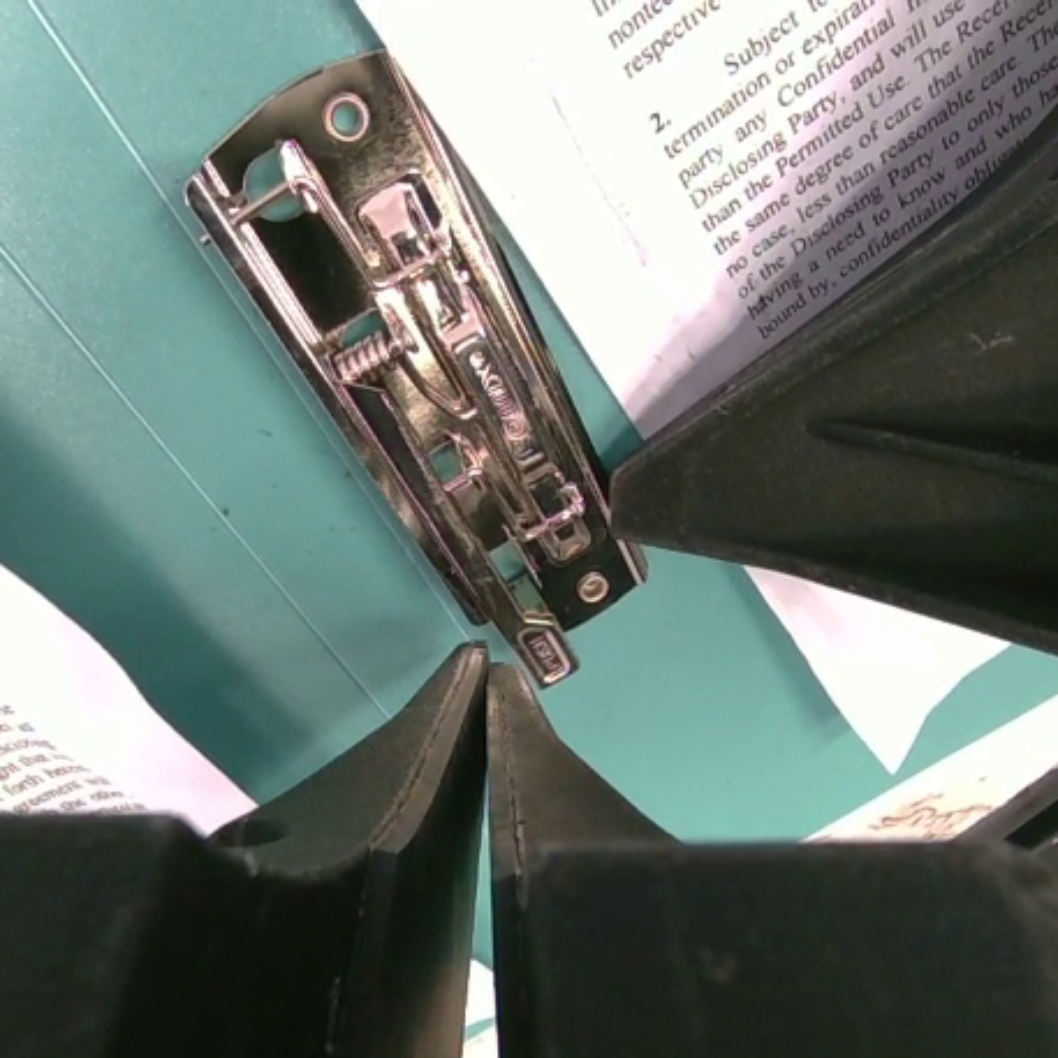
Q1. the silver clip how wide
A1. 3.3 centimetres.

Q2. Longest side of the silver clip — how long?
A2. 9.9 centimetres.

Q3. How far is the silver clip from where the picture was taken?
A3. 14.0 centimetres.

